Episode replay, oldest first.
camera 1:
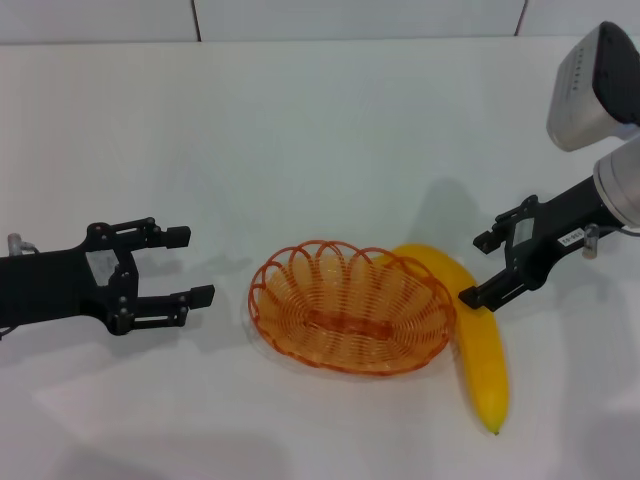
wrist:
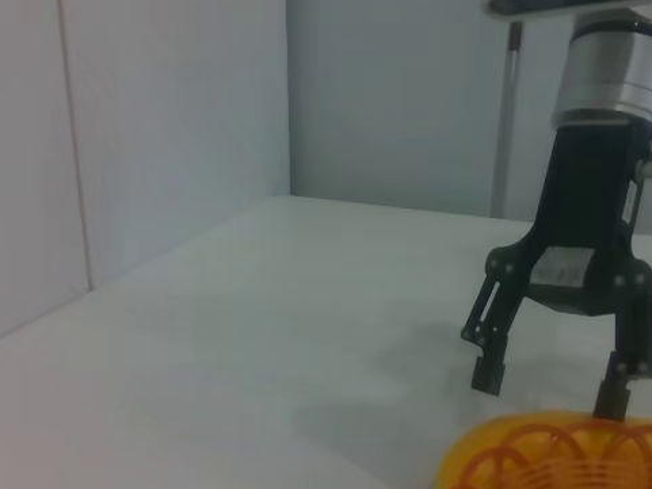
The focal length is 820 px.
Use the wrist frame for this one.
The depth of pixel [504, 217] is 879 millimetres.
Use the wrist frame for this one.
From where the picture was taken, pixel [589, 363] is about 534 millimetres away.
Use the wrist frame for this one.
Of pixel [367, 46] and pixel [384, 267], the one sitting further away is pixel [367, 46].
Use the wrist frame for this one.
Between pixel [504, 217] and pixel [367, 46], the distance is 233 millimetres.
